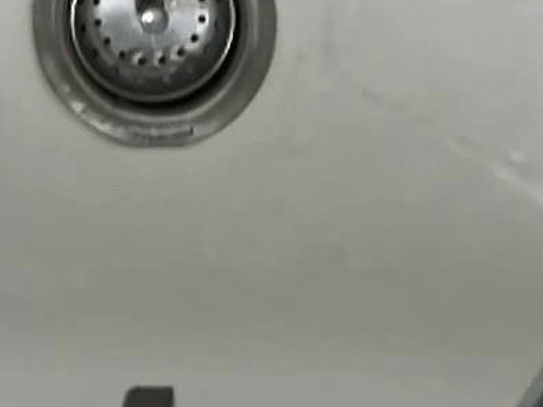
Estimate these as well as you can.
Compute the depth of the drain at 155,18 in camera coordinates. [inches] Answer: Around 19.2 in.
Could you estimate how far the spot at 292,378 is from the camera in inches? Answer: About 20.7 in from the camera.
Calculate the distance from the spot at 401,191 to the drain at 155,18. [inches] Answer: About 5.8 in, straight-line.
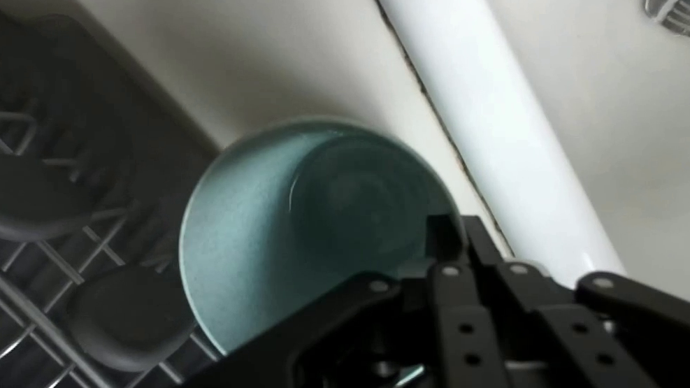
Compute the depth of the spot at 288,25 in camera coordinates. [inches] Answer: Around 10.6 in.
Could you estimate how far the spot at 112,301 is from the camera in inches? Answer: About 7.1 in from the camera.
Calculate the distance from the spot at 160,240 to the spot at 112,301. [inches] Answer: About 4.3 in, straight-line.
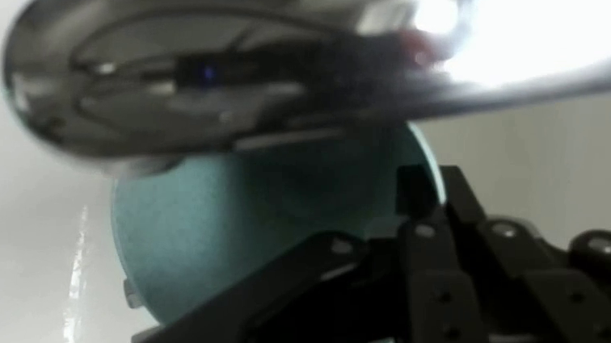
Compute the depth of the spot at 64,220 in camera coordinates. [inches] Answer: Around 16.3 in.
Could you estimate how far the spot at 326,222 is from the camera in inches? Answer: About 8.7 in from the camera.
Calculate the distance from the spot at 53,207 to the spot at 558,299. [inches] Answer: About 15.0 in, straight-line.
